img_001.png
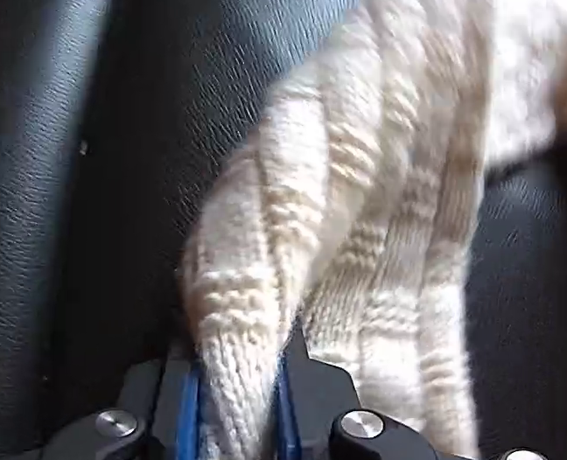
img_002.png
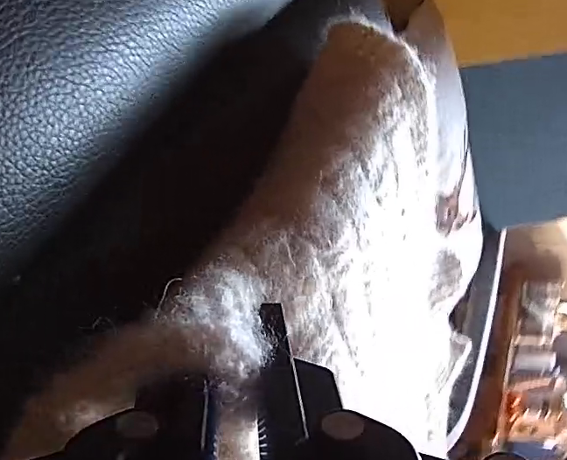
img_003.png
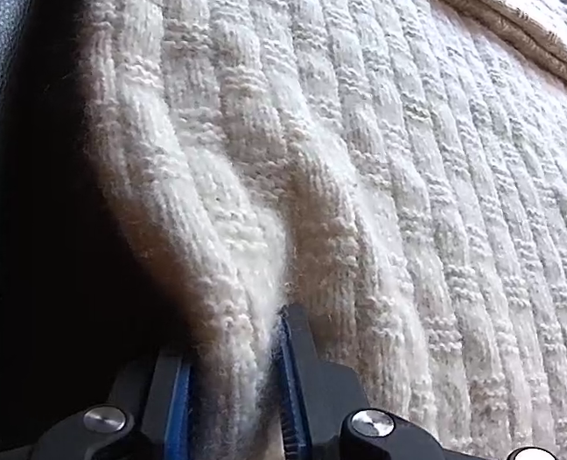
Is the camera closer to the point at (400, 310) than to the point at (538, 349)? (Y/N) Y
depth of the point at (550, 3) 42.4 cm
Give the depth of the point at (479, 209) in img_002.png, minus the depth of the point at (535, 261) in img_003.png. 76.3 cm
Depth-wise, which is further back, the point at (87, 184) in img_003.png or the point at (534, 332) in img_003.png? The point at (534, 332) in img_003.png
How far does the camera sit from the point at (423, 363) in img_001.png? 13.9 cm
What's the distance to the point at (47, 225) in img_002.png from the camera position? 11.0 cm
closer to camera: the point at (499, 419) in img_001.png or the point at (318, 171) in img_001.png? The point at (318, 171) in img_001.png
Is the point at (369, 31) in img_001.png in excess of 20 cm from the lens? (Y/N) N
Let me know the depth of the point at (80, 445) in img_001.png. 7.2 cm
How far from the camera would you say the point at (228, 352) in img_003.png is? 10.9 cm
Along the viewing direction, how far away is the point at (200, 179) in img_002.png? 15.6 cm
